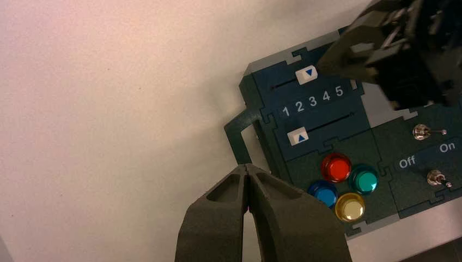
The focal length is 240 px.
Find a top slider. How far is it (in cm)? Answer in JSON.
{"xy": [307, 73], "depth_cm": 23.8}
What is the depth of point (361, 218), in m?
0.258
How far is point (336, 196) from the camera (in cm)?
24.9
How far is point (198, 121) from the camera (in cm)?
33.1
